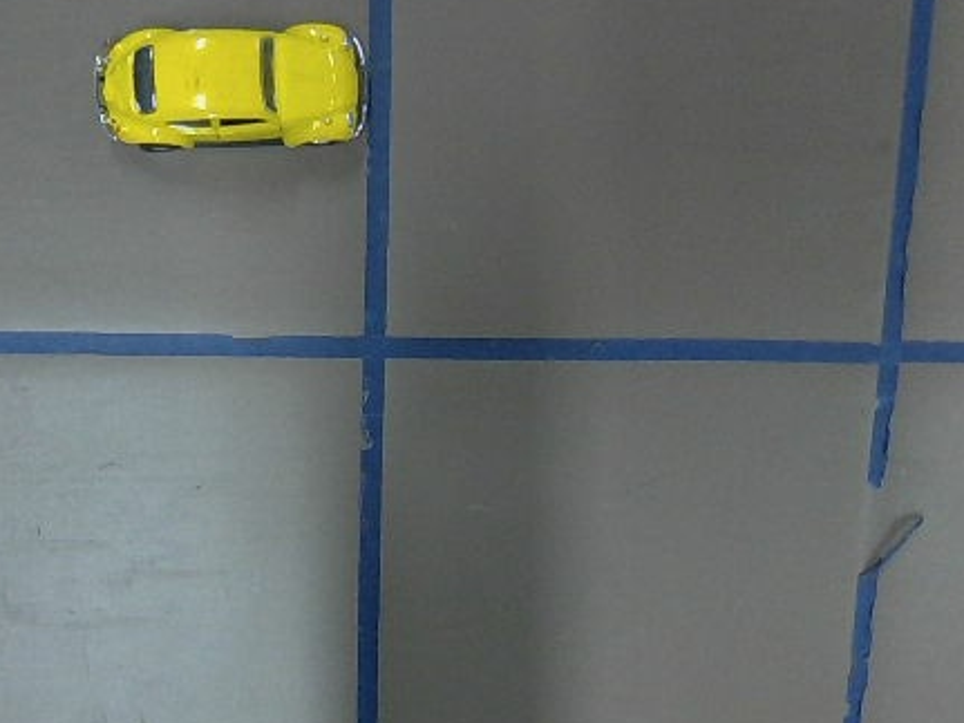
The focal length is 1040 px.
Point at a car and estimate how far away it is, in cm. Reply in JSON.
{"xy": [188, 88], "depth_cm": 41.7}
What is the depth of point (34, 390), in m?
0.47
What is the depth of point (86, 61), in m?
0.45
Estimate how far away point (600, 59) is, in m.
0.46
